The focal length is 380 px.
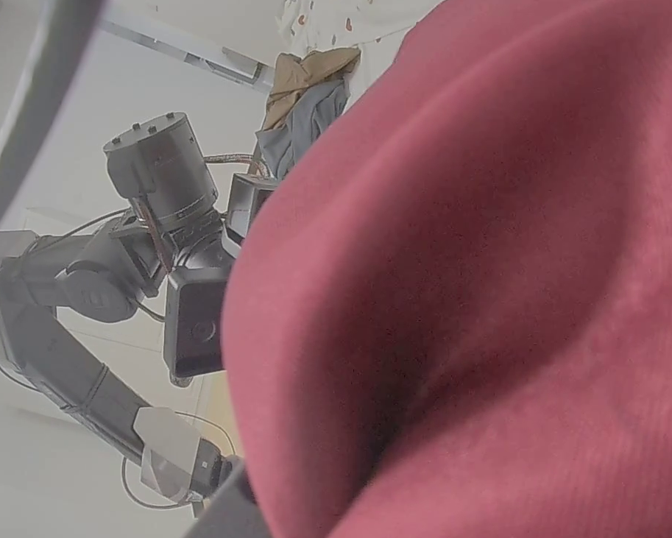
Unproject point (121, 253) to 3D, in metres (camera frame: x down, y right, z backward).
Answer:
(-0.005, -0.151, -0.254)

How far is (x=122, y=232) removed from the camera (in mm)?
247

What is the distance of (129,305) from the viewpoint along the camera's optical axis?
0.865 feet

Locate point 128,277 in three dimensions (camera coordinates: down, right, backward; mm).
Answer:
(11, -146, -259)

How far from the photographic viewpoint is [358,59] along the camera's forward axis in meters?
0.946

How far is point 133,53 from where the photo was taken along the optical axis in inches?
122.69

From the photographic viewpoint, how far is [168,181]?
22.1 cm

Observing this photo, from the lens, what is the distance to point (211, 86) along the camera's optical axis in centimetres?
350.4

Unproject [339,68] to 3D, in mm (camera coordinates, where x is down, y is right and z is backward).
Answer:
(-547, 4, -956)

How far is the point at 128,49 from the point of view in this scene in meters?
3.084

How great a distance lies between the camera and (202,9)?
185.5 centimetres

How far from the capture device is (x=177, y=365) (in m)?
0.186
